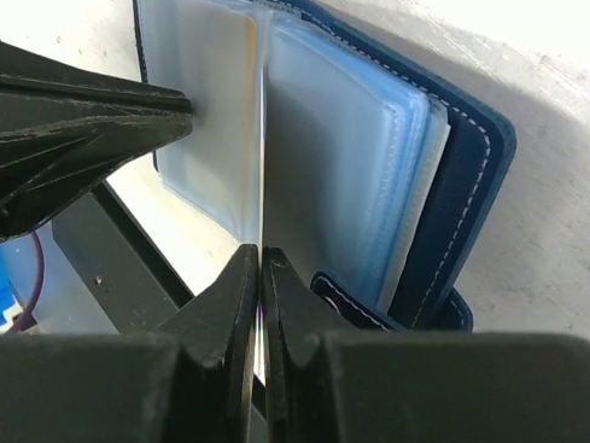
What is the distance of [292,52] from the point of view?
120 mm

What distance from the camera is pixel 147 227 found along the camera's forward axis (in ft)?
0.913

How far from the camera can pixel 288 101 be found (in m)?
0.127

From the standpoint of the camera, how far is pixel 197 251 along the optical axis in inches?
9.62

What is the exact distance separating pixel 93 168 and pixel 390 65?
0.379 feet

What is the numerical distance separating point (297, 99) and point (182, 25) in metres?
0.064

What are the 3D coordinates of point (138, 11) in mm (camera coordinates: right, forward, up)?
(-60, 174, 80)

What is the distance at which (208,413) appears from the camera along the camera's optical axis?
2.07 inches

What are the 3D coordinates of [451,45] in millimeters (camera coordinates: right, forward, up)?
(36, 109, 41)

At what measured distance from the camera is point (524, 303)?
0.126 m

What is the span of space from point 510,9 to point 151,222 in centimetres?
21.9

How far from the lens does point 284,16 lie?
4.98 inches

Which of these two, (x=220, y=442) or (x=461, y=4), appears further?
(x=461, y=4)

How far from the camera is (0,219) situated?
158mm

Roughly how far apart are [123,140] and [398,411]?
0.155 meters

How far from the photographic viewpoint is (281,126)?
132 millimetres

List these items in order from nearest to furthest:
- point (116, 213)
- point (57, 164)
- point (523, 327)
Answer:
point (523, 327), point (57, 164), point (116, 213)

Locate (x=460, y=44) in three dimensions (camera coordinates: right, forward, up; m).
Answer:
(0.038, 0.108, 0.040)

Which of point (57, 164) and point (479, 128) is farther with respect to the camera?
point (57, 164)

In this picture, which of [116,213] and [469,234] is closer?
[469,234]

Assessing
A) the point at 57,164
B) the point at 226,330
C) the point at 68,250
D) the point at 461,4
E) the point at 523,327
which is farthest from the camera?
the point at 68,250

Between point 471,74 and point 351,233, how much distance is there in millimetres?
46

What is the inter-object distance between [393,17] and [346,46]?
1.4cm
